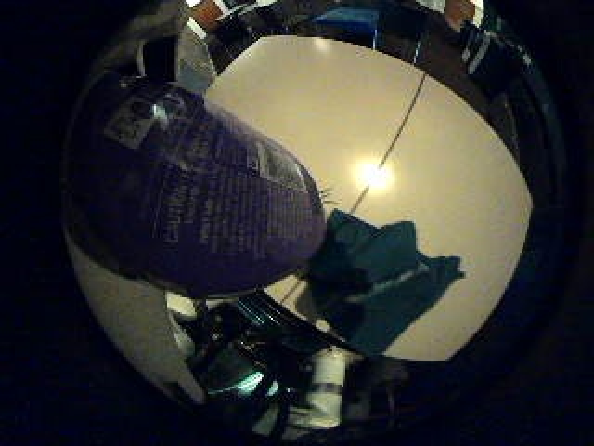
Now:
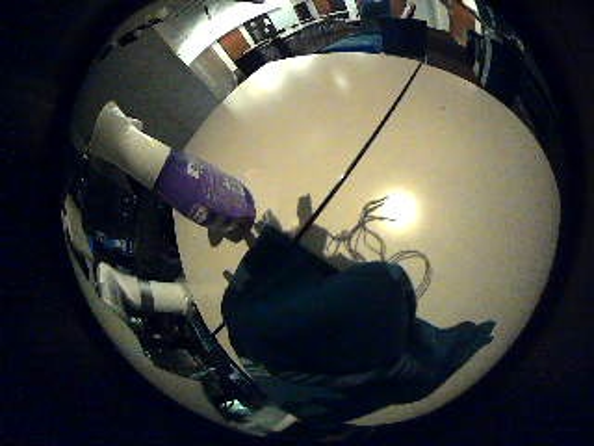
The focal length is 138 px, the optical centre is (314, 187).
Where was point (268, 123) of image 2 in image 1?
[300, 121]
